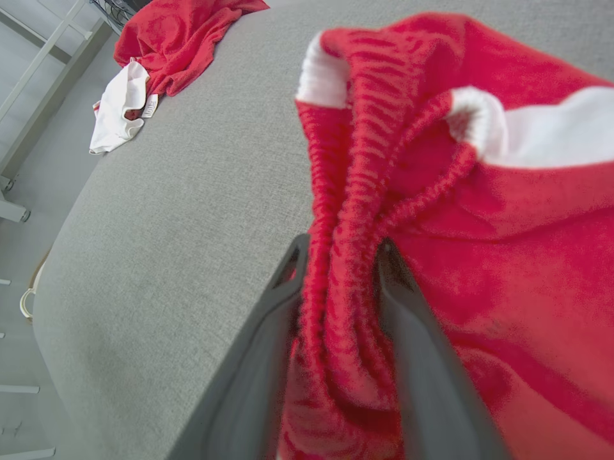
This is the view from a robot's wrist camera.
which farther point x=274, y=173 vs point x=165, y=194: point x=165, y=194
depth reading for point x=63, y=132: 259 centimeters
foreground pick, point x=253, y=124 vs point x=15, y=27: point x=253, y=124
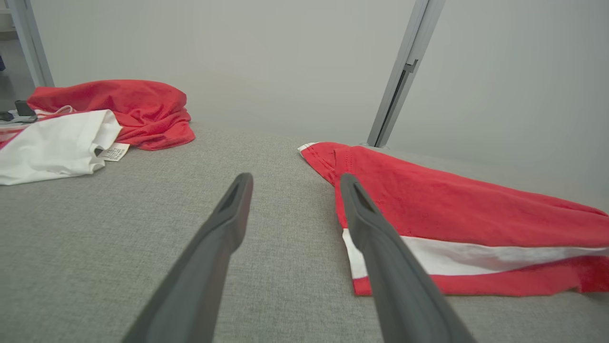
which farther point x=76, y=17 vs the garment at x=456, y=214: point x=76, y=17
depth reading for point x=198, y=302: 6 centimeters
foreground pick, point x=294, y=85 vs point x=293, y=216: point x=293, y=216
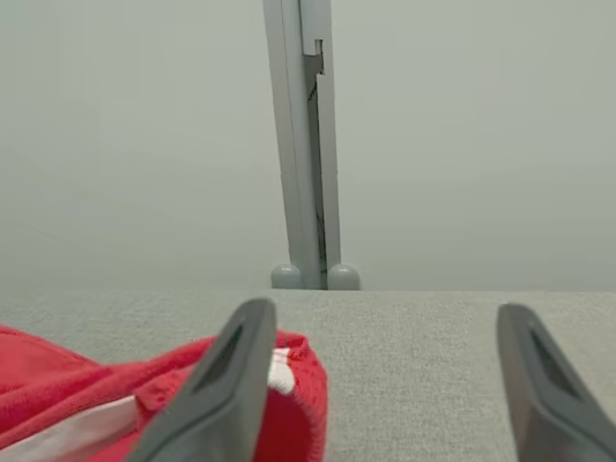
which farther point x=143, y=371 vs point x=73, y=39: point x=73, y=39
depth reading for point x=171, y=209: 71 centimeters
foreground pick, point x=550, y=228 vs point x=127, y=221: point x=550, y=228
